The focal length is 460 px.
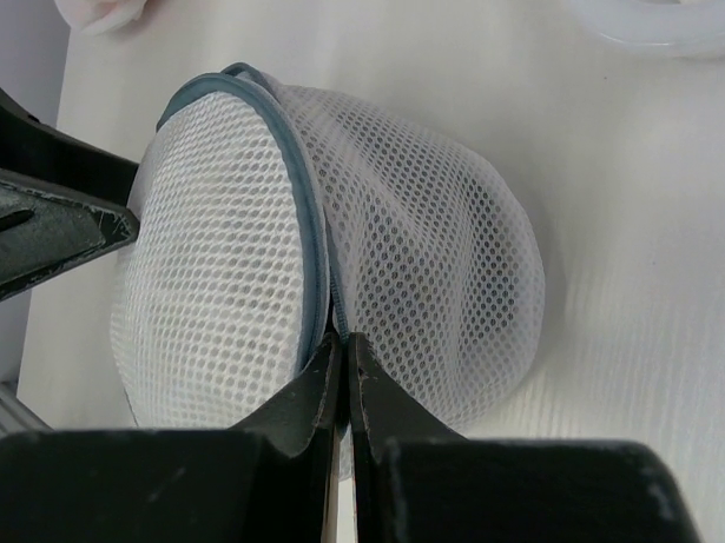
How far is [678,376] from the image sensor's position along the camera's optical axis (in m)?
0.198

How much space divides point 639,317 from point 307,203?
16.3 centimetres

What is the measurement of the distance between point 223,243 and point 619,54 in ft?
0.676

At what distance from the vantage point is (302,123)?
16.0 centimetres

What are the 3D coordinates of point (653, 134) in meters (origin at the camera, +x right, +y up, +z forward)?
(0.133, 0.062, 0.211)

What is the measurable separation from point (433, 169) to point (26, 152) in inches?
7.82

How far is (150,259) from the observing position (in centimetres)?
17.1

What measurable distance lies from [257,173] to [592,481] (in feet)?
0.438

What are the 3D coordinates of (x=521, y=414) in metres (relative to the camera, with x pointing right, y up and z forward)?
(0.081, -0.073, 0.234)

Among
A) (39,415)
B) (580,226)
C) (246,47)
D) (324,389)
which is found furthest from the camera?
(39,415)

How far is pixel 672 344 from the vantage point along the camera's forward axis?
20.0 centimetres

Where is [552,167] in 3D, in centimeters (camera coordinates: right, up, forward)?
(9.6, 5.3, 23.5)

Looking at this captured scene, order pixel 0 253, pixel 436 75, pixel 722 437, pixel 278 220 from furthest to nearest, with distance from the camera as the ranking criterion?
pixel 436 75 → pixel 722 437 → pixel 0 253 → pixel 278 220

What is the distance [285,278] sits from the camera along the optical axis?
0.136 m

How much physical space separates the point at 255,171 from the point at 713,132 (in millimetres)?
194

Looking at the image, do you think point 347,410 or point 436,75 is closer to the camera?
point 347,410

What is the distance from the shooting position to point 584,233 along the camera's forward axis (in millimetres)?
224

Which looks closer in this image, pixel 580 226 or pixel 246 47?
pixel 580 226

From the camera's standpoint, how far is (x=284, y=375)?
133 mm

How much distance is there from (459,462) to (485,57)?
27.2 cm

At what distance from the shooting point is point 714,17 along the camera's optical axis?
4.61 inches

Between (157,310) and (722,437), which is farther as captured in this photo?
(722,437)

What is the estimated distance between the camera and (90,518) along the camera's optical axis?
0.030m
